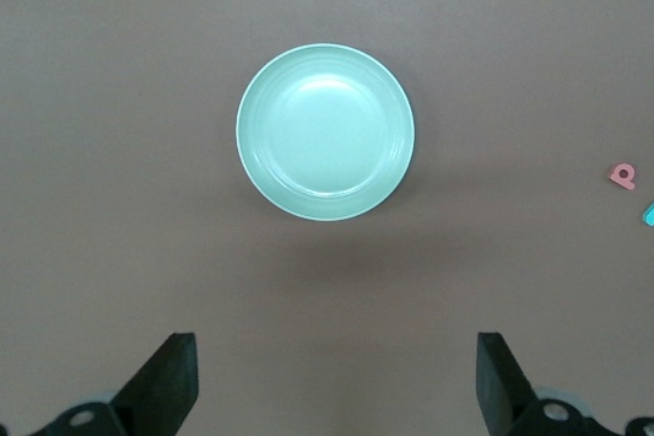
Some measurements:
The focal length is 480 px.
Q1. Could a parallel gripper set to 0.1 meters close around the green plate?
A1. nope

